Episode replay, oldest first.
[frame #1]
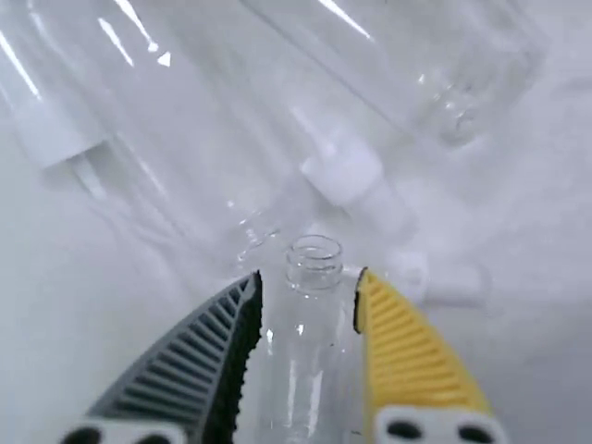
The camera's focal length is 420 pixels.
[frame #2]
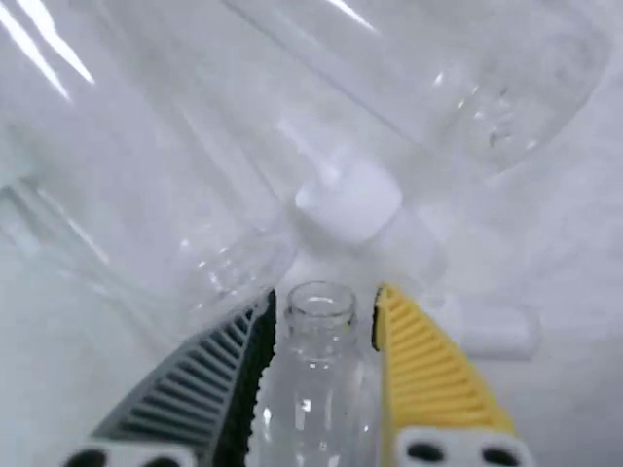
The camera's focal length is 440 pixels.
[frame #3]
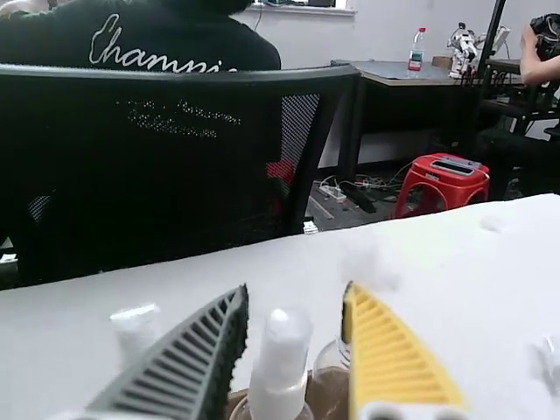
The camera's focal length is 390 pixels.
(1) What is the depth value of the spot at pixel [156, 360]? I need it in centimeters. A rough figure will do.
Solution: 9
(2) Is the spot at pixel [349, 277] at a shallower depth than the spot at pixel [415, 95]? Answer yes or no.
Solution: yes
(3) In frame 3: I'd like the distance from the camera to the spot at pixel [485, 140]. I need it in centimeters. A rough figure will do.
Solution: 174
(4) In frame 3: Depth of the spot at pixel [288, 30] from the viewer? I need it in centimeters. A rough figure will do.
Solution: 211
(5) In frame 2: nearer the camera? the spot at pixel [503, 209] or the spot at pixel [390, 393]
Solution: spot at pixel [390, 393]
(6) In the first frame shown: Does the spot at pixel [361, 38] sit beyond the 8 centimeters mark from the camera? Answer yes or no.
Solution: yes
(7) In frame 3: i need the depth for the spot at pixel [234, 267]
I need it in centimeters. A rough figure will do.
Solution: 42
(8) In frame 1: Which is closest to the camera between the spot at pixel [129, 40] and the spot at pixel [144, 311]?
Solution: spot at pixel [129, 40]
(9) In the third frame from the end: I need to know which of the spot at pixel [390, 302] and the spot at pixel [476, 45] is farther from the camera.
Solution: spot at pixel [476, 45]
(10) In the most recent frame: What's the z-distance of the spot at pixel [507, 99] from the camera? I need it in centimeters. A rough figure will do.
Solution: 183
